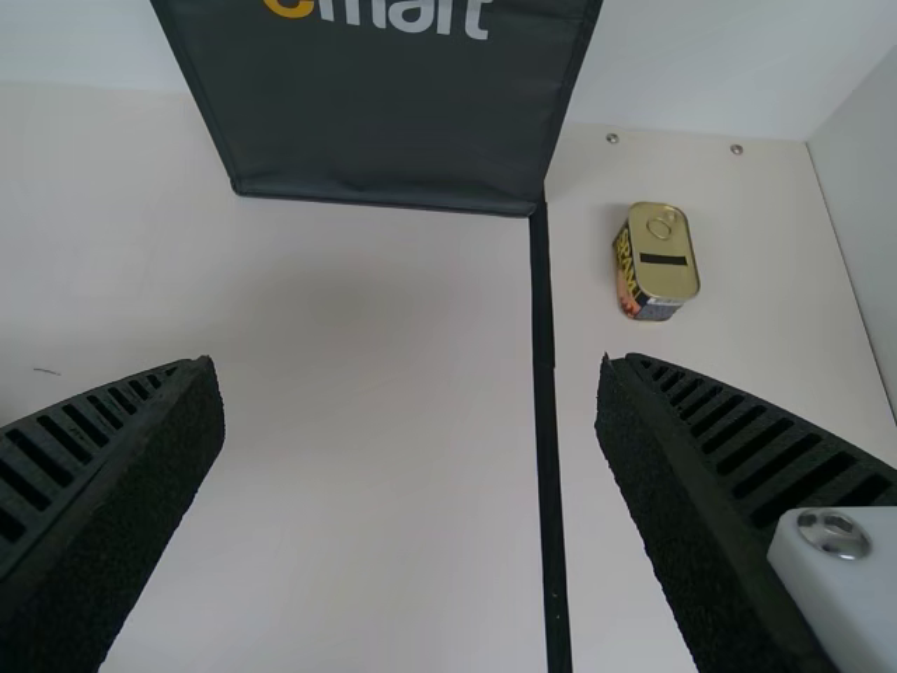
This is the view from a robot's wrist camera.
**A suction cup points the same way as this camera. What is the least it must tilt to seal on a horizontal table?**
~25 degrees

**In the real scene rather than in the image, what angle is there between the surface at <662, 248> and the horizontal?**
~2 degrees

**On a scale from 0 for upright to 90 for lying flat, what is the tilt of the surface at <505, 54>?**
~1 degree

